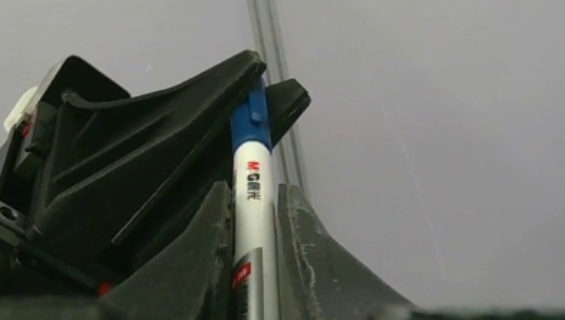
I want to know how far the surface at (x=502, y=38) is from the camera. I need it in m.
about 0.736 m

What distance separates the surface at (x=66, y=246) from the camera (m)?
about 0.191 m

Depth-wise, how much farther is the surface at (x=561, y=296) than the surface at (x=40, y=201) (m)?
about 0.529 m

